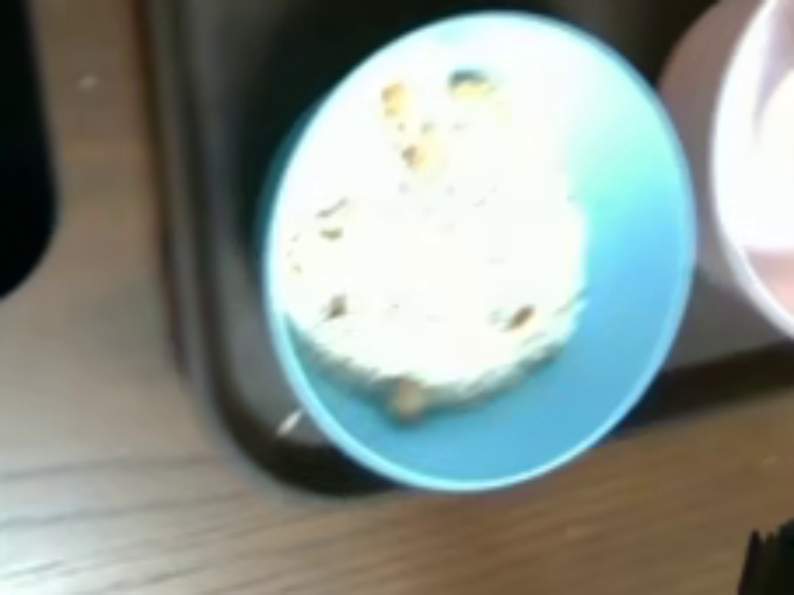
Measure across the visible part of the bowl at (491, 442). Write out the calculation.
Real span ≈ 12.1 cm
Opposite edges: (477, 15), (477, 488)
Span in the image = 488 - 15 = 473 px
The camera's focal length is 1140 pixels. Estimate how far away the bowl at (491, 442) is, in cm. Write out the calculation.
Distance = focal length * real span / span in the image = 1140 * 12.1 / 473 = 29.2 cm
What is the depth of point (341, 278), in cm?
30.8
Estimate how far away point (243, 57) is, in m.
0.304
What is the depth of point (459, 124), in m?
0.316
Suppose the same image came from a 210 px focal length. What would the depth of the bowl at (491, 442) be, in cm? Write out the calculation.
Distance = focal length * real span / span in the image = 210 * 12.1 / 473 = 5.4 cm
